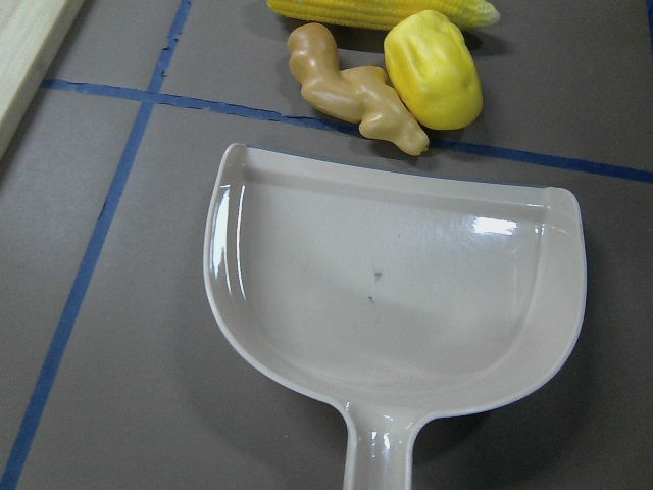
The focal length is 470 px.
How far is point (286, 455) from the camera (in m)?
0.275
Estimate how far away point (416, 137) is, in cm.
33.5
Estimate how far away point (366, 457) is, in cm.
24.5
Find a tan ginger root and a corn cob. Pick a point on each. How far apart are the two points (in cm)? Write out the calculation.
Tan ginger root: at (354, 94), depth ~ 33.6 cm
Corn cob: at (382, 17), depth ~ 36.5 cm
Offset in the image plane ~ 7.2 cm
Depth offset = 36.5 - 33.6 = 2.9 cm
Distance = sqrt(offset in the image plane**2 + depth offset**2) = sqrt(7.2**2 + 2.9**2) = 7.8 cm
